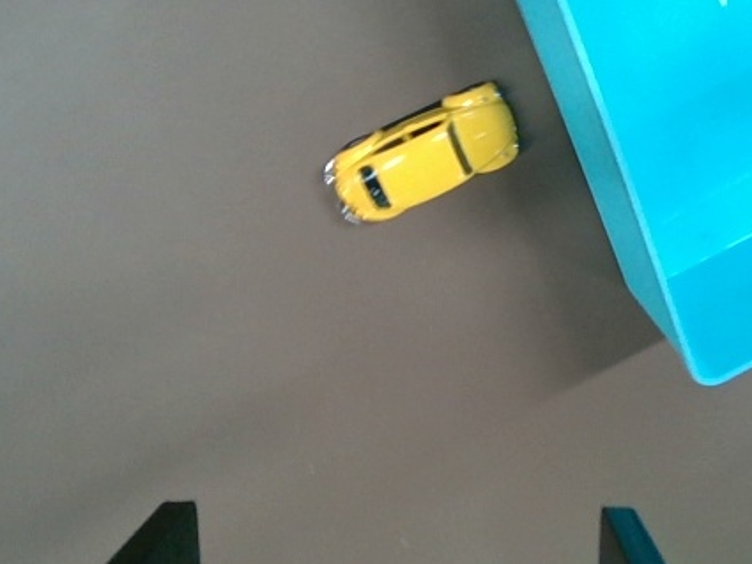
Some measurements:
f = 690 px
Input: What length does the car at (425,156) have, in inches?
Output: About 4.3 in.
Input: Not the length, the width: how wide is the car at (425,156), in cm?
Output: I'd put it at 4.6 cm.
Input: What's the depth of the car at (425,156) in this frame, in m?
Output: 0.373 m.
